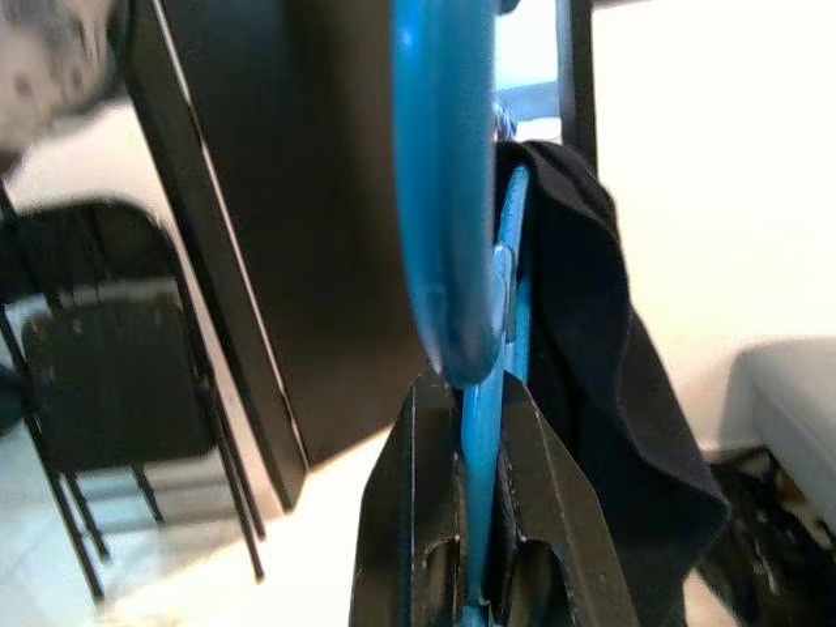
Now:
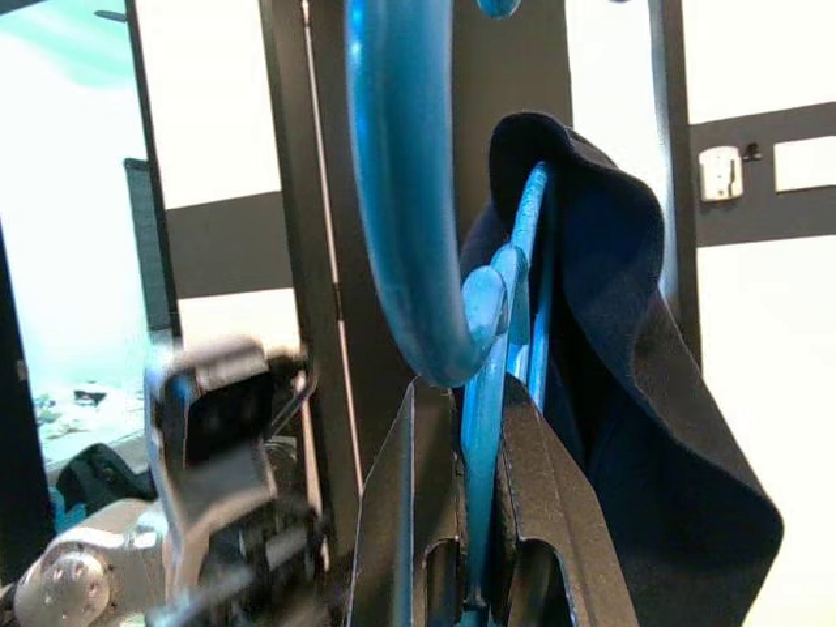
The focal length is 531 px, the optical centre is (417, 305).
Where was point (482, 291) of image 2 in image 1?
moved
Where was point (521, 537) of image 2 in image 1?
on the gripper
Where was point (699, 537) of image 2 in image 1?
moved
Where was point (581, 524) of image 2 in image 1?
on the gripper
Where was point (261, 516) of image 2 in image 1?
moved
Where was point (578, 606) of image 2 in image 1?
on the gripper
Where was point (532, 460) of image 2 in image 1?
on the gripper
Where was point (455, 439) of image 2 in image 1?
on the gripper
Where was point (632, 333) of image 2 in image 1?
on the gripper
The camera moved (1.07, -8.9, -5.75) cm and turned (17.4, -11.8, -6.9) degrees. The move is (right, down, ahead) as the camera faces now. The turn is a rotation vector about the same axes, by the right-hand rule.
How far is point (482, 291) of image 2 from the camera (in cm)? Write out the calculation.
Match in image 1: it moved, so can't triangulate
Estimated depth ≈ 7.5 cm
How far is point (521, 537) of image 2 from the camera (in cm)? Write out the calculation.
Match in image 1: it moves with the camera, so can't triangulate
Estimated depth ≈ 6.4 cm
